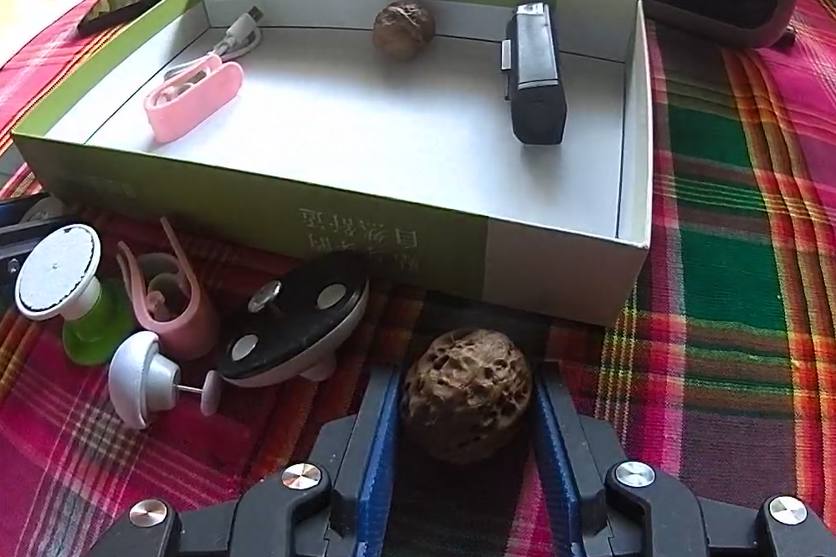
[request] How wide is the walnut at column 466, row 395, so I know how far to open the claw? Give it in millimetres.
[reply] 27
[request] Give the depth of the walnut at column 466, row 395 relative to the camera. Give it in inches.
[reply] 4.0
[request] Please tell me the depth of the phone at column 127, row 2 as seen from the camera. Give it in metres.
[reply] 0.294
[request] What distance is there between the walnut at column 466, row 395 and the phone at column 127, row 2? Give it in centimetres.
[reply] 38.1
